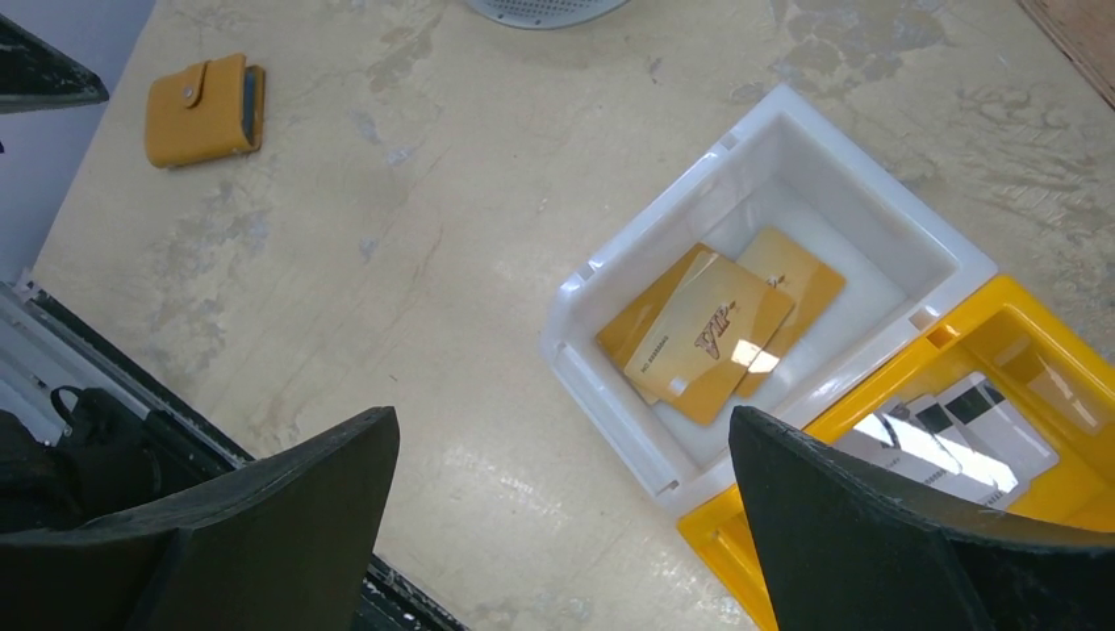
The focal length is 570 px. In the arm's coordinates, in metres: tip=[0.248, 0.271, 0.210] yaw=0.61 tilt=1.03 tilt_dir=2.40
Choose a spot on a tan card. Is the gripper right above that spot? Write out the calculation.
Tan card: at (726, 309)
Where the gripper would land: (675, 426)
Gap right in the picture ≈ 0.032 m
Gap up in the picture ≈ 0.065 m
Picture right, in the arm's axes = (cos(yaw), sin(yaw)) = (cos(0.61), sin(0.61)) = (0.820, 0.573)
Picture up, in the arm's axes = (-sin(yaw), cos(yaw)) = (-0.573, 0.820)
Move = gap right * picture right + gap up * picture up = 0.032 * (0.820, 0.573) + 0.065 * (-0.573, 0.820) = (-0.011, 0.072) m
Goal = tip + move = (0.248, 0.271) + (-0.011, 0.072) = (0.237, 0.343) m
Distance to move = sqrt((-0.011)^2 + 0.072^2) = 0.073 m
Lined up (within 0.02 m)? 0.073 >= 0.02, so no
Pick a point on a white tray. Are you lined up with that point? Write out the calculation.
White tray: at (784, 176)
Where the gripper would land: (675, 426)
Gap right in the picture ≈ 0.067 m
Gap up in the picture ≈ 0.138 m
Picture right, in the arm's axes = (cos(yaw), sin(yaw)) = (cos(0.61), sin(0.61)) = (0.820, 0.573)
Picture up, in the arm's axes = (-sin(yaw), cos(yaw)) = (-0.573, 0.820)
Move = gap right * picture right + gap up * picture up = 0.067 * (0.820, 0.573) + 0.138 * (-0.573, 0.820) = (-0.024, 0.152) m
Goal = tip + move = (0.248, 0.271) + (-0.024, 0.152) = (0.224, 0.423) m
Distance to move = sqrt((-0.024)^2 + 0.152^2) = 0.154 m
Lined up (within 0.02 m)? 0.154 >= 0.02, so no
